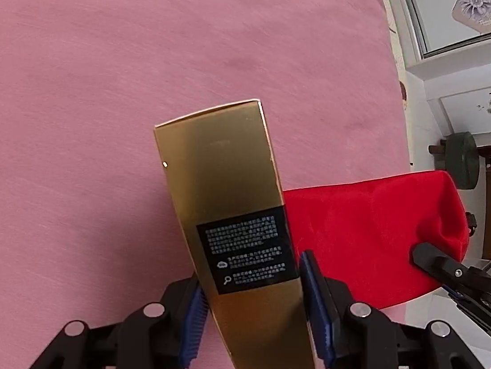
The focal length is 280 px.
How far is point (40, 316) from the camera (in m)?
0.16
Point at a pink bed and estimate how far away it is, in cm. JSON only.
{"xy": [78, 71], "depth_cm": 18.2}
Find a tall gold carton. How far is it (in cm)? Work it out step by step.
Location: (228, 214)
Edge pixels: (193, 263), (290, 239)
Span in the image = √((290 - 193)² + (263 - 239)²) = 100 px
True span ≈ 3.4 cm
Distance from the camera = focal length × true span / span in the image = 280 × 3.4 / 100 = 9.5 cm
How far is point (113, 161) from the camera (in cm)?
19.9
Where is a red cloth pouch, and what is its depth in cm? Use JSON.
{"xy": [368, 236], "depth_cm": 15.2}
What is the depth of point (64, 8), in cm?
16.8
